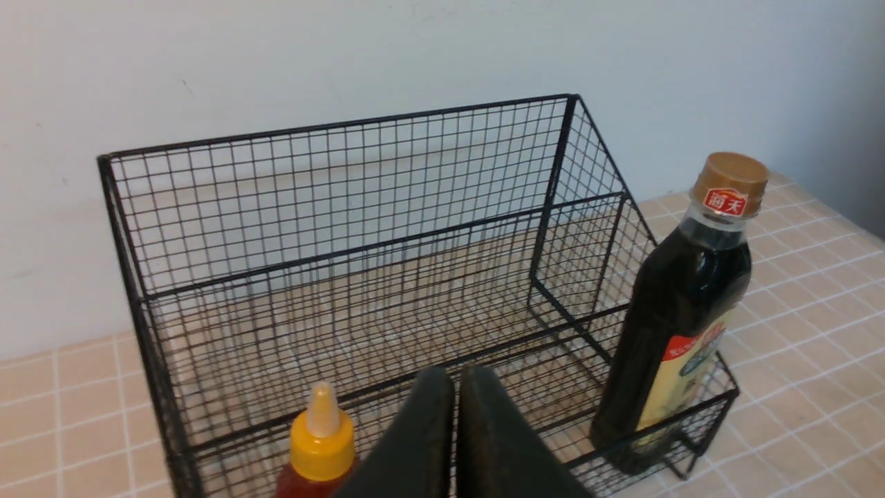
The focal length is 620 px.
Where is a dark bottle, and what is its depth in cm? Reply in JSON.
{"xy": [693, 277], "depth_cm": 38.5}
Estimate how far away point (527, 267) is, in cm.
75.0
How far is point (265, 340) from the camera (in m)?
0.594
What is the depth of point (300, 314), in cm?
63.6
